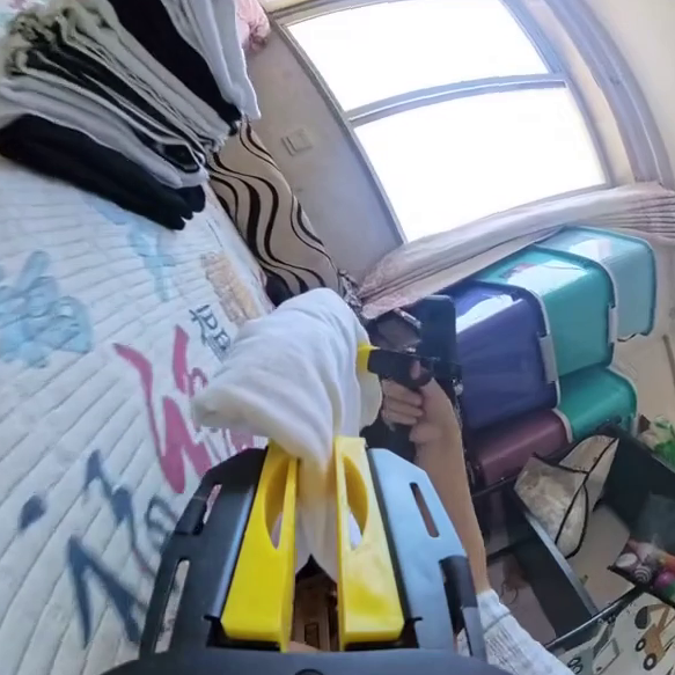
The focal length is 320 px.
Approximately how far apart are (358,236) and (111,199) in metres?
1.197

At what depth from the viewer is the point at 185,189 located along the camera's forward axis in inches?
16.28

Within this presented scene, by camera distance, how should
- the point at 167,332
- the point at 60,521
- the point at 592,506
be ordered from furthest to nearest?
the point at 592,506, the point at 167,332, the point at 60,521

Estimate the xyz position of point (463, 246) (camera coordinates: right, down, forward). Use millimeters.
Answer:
(511, -394, 1296)

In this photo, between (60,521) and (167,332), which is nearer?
(60,521)

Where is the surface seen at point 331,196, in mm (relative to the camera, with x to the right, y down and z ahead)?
(-19, -607, 1362)

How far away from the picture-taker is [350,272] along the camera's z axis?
1.420 meters

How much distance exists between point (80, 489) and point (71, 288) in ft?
0.482

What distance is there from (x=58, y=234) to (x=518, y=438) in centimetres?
120.4

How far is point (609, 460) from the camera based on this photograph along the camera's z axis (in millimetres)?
770

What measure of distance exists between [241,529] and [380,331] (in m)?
1.071

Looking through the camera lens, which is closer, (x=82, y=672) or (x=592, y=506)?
(x=82, y=672)

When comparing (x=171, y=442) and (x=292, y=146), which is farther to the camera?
(x=292, y=146)

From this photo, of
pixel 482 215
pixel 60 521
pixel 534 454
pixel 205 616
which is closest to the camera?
pixel 205 616

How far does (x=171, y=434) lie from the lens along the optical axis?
0.750 feet

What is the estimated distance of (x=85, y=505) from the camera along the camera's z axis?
0.397ft

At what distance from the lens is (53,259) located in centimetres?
18.4

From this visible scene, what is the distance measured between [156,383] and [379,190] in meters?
1.394

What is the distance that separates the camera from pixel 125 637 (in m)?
0.089

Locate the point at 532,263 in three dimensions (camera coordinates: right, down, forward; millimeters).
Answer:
(758, -332, 1178)

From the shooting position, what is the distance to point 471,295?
1.164 metres

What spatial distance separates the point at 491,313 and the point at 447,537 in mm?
1021

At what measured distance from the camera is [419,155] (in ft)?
4.960
